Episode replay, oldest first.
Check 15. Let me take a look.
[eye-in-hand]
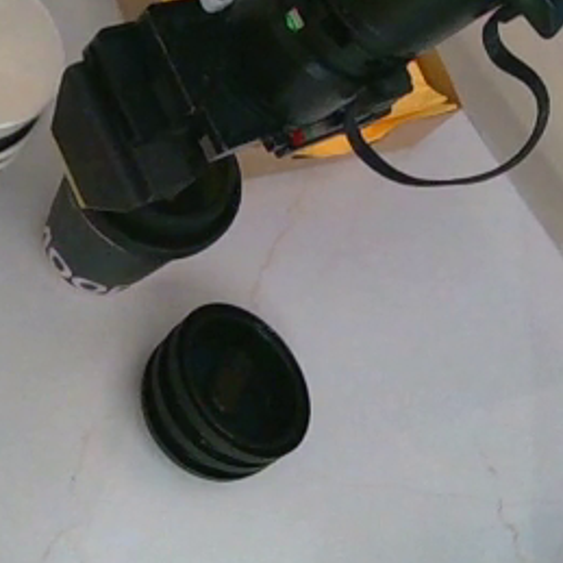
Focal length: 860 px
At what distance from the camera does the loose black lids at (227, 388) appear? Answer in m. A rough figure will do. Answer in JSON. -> {"result_m": 0.47}
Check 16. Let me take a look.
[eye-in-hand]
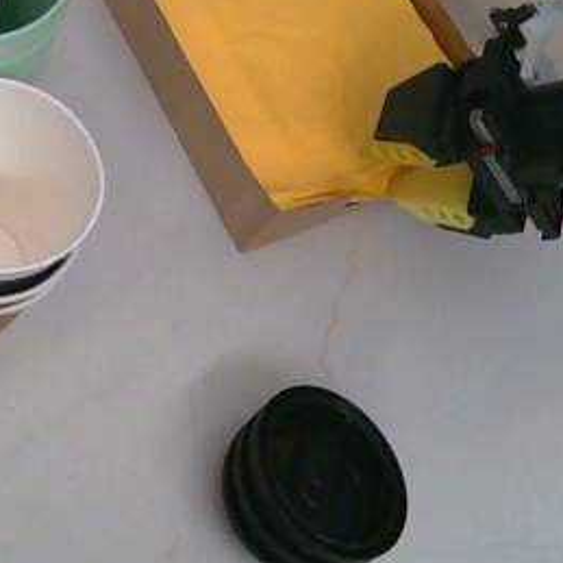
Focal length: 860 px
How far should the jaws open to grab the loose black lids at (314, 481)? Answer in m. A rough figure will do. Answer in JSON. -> {"result_m": 0.09}
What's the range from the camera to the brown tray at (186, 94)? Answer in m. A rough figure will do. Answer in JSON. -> {"result_m": 0.52}
